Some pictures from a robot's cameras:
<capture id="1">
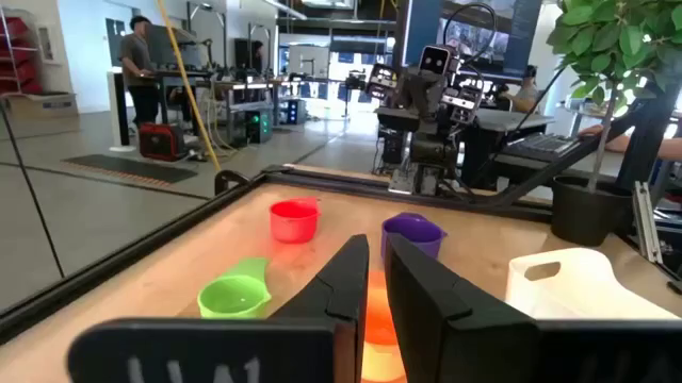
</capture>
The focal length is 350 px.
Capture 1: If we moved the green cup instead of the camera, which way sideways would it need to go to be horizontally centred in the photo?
right
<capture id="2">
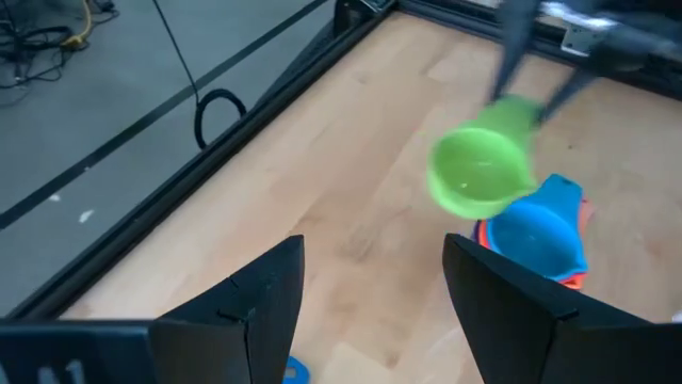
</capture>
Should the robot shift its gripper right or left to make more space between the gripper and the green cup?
left
